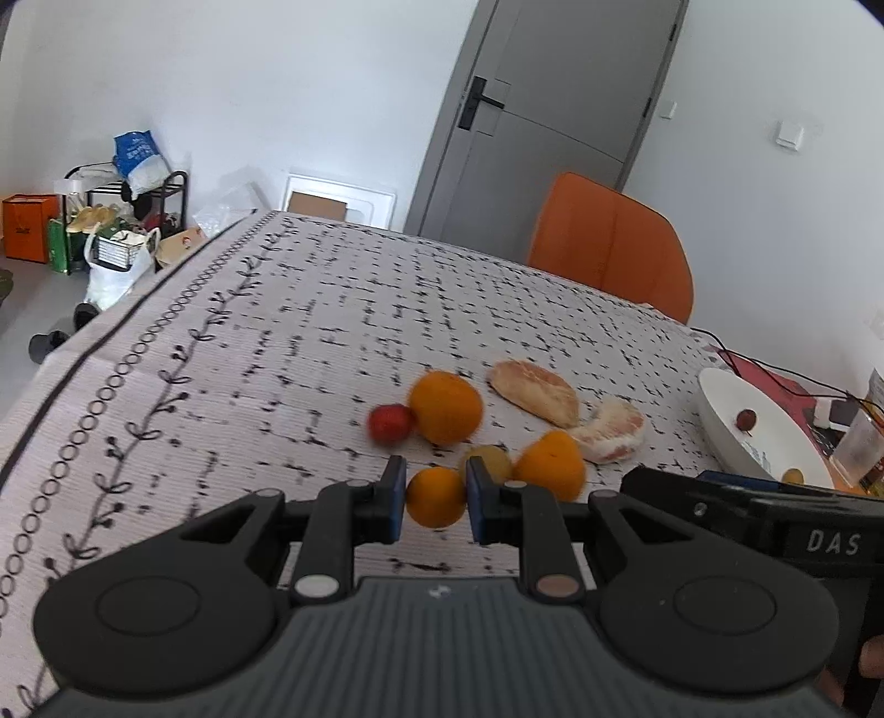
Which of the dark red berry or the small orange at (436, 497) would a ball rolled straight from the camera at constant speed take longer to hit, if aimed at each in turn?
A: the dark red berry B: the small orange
A
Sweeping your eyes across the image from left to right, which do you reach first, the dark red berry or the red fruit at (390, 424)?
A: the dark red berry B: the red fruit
B
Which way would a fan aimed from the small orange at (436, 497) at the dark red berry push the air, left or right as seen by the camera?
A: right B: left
A
